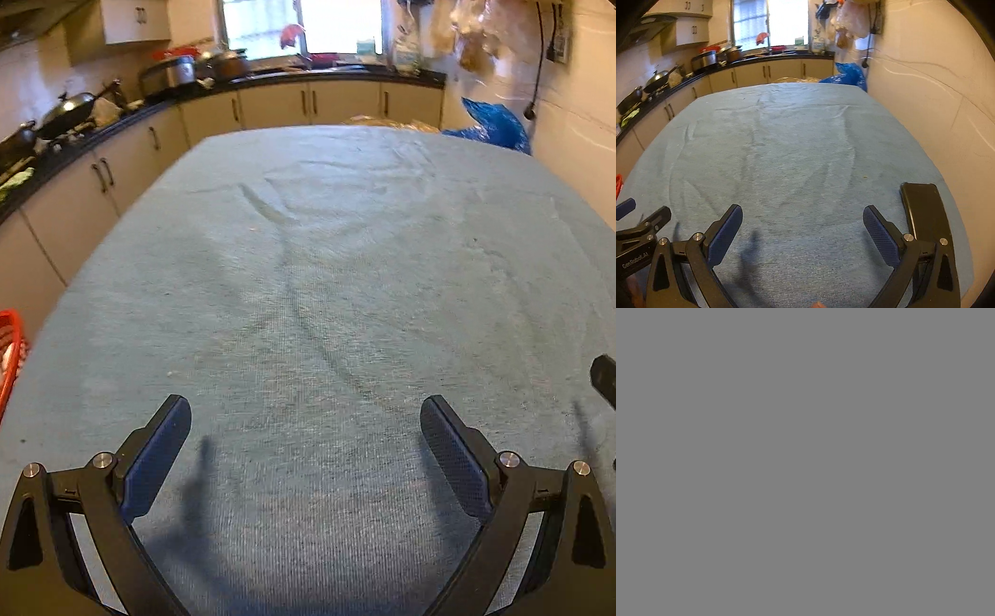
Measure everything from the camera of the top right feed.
<question>I want the one farther from the camera, the surface at <837, 277> or the surface at <749, 178>. Reply in plain English.</question>
<answer>Farther: the surface at <749, 178></answer>
<question>Determine whether the surface at <874, 97> is positioned farther from the camera than the surface at <835, 204>. Write 1 for yes and 0 for no.</question>
<answer>1</answer>
<question>Compare the depth of the surface at <738, 113> and the surface at <849, 268>; which is closer to the camera? Reply in plain English.</question>
<answer>the surface at <849, 268></answer>
<question>Estimate depth: the surface at <870, 264>. Use centimetres. Reply in plain English.</question>
<answer>Approximately 10.1 centimeters.</answer>
<question>What distance separates the surface at <870, 264> from the surface at <849, 268> in centimetres? Reply in plain English.</question>
<answer>2.2 centimeters or so.</answer>
